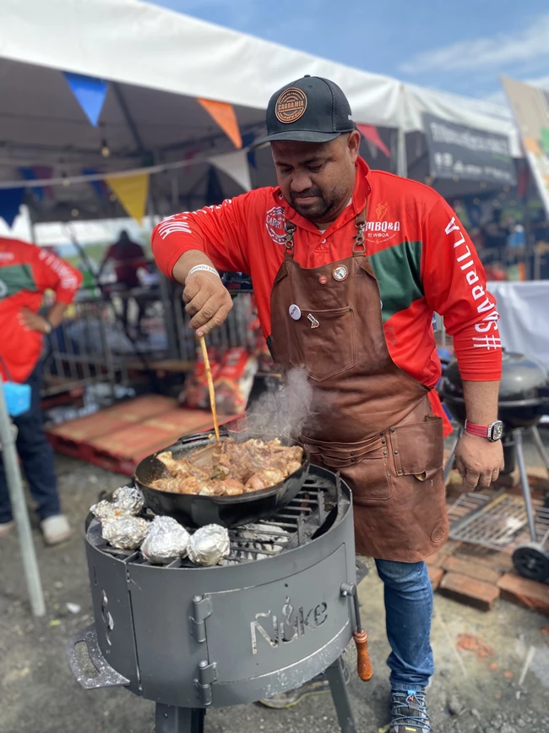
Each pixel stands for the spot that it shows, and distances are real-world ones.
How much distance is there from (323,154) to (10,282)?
336 cm

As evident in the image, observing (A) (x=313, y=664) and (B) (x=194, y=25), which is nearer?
(A) (x=313, y=664)

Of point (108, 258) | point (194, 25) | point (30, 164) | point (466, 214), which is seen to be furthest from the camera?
point (466, 214)

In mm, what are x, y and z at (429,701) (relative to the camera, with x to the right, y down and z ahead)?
(713, 1539, 2453)

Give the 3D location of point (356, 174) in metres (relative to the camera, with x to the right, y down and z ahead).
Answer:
(0.31, -0.73, 2.02)

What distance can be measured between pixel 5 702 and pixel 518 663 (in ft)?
8.41

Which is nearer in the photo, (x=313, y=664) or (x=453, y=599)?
(x=313, y=664)

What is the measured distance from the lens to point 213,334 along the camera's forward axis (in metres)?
7.18

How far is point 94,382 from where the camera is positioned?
23.7ft

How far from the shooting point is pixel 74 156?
6.88 meters

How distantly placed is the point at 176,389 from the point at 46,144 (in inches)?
142

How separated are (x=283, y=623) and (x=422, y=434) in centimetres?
89

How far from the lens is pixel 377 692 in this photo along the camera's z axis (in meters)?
2.53

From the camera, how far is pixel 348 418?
203 cm

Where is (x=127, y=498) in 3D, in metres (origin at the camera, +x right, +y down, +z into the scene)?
(-0.53, 0.48, 1.92)

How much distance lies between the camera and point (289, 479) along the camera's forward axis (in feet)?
5.72

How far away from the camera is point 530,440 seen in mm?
5281

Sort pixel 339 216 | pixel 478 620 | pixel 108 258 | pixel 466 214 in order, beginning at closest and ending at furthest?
pixel 339 216 < pixel 478 620 < pixel 108 258 < pixel 466 214

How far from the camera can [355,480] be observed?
6.87 feet

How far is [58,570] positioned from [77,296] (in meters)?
8.96

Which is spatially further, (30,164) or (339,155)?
(30,164)

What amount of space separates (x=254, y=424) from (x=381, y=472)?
639mm

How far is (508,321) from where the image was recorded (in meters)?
5.48
